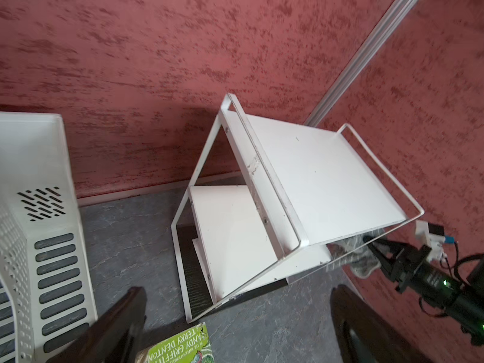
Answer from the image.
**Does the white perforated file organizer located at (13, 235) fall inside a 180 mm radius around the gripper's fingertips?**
no

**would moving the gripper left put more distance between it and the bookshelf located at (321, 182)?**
yes

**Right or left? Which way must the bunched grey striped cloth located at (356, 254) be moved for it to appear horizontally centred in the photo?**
left

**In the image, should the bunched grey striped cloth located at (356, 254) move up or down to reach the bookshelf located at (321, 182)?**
up

